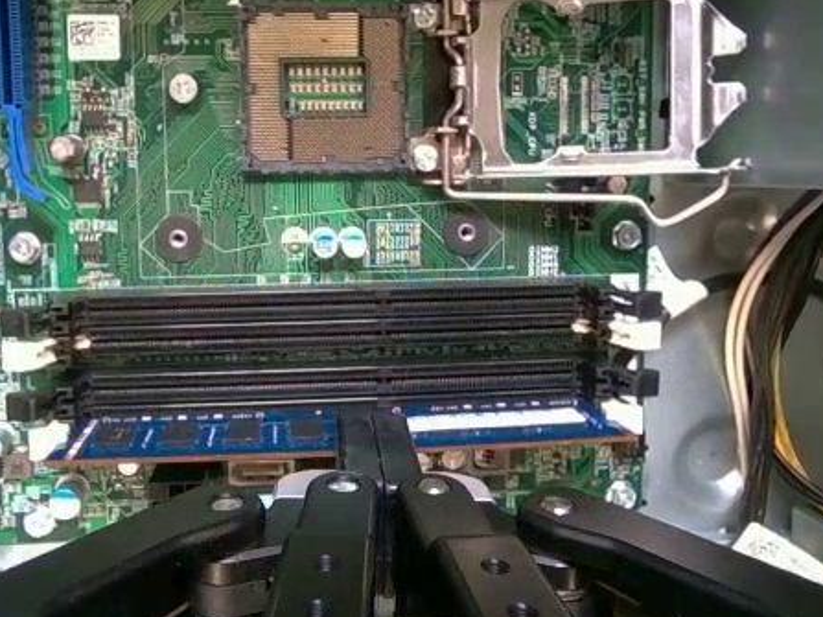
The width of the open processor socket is 4.0 cm.
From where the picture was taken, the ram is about 17.7 cm away.
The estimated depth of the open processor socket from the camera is 18.6 cm.
